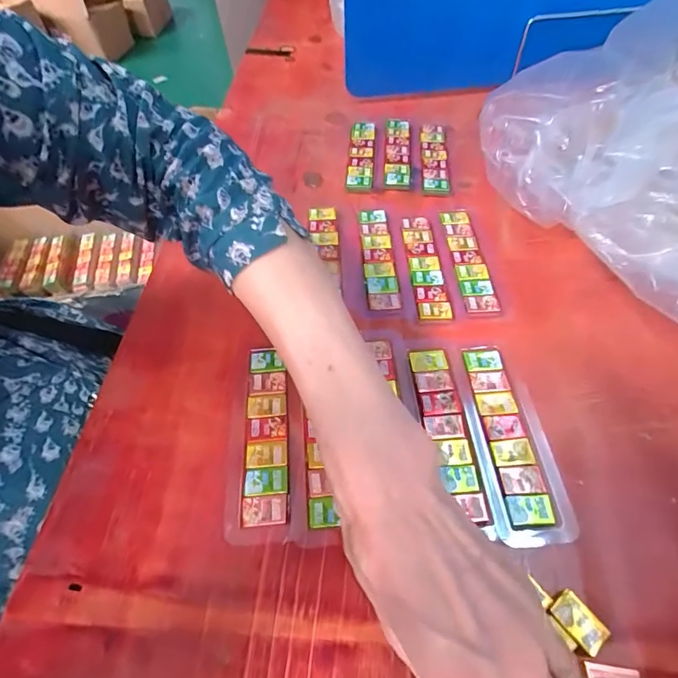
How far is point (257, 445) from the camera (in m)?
0.27
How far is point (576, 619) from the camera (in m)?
0.21
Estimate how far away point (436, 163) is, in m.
0.45
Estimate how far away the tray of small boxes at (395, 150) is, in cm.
45.5
